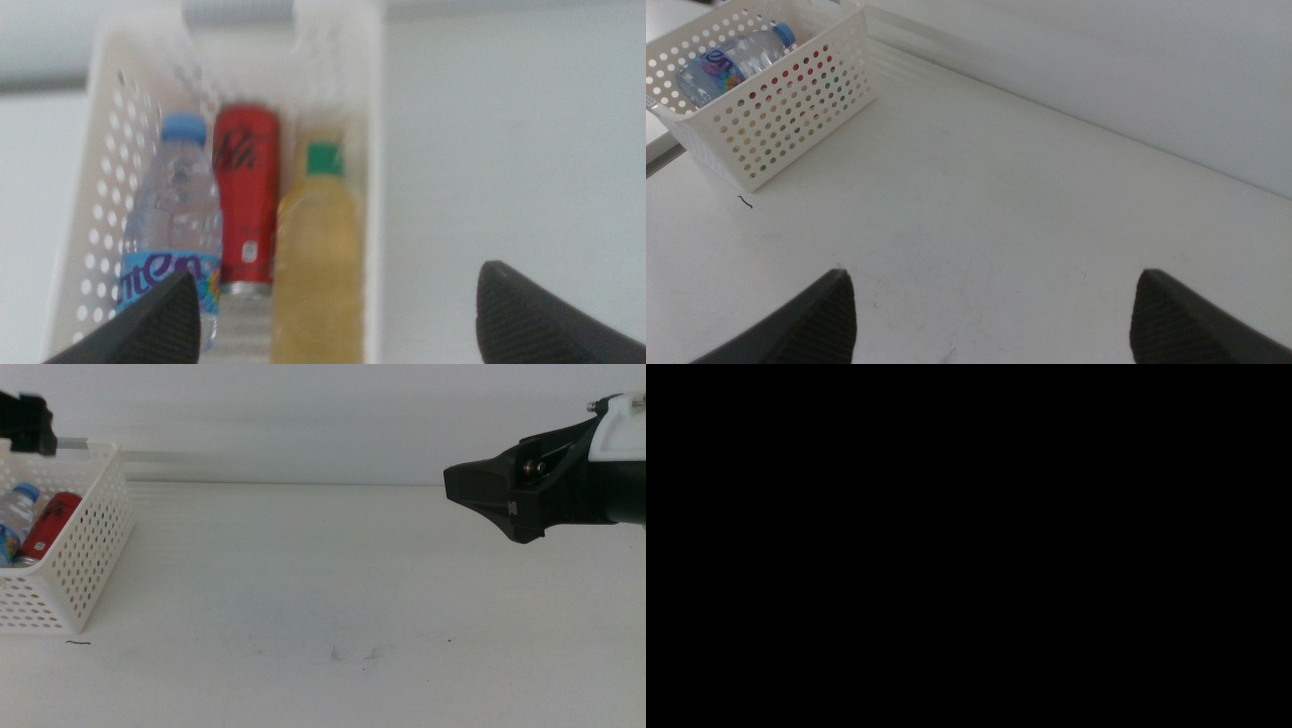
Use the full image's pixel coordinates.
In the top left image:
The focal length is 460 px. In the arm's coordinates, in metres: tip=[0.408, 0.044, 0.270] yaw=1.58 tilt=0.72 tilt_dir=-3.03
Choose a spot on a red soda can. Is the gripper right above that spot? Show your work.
Red soda can: pixel (247, 192)
Spot straight below the gripper: (364, 320)
Offset right in the image ≈ -0.080 m
Offset up in the image ≈ 0.095 m
Image right, in the arm's axes = (cos(yaw), sin(yaw)) = (cos(1.58), sin(1.58)) = (-0.009, 1.000)
Image up, in the arm's axes = (-sin(yaw), cos(yaw)) = (-1.000, -0.009)
Move = offset right × image right + offset up × image up = -0.080 × (-0.009, 1.000) + 0.095 × (-1.000, -0.009) = (-0.094, -0.081) m
New position = tip + move = (0.408, 0.044) + (-0.094, -0.081) = (0.314, -0.037) m
Length of the move = √((-0.094)² + (-0.081)²) = 0.124 m
Lined up (within 0.02 m)? 0.124 ≥ 0.02, so no
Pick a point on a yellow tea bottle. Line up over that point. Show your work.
Yellow tea bottle: pixel (318, 252)
Spot straight below the gripper: (364, 320)
Offset right in the image ≈ -0.027 m
Offset up in the image ≈ 0.042 m
Image right, in the arm's axes = (cos(yaw), sin(yaw)) = (cos(1.58), sin(1.58)) = (-0.009, 1.000)
Image up, in the arm's axes = (-sin(yaw), cos(yaw)) = (-1.000, -0.009)
Move = offset right × image right + offset up × image up = -0.027 × (-0.009, 1.000) + 0.042 × (-1.000, -0.009) = (-0.042, -0.027) m
New position = tip + move = (0.408, 0.044) + (-0.042, -0.027) = (0.366, 0.017) m
Length of the move = √((-0.042)² + (-0.027)²) = 0.050 m
Lined up already (within 0.02 m)? 0.050 ≥ 0.02, so no
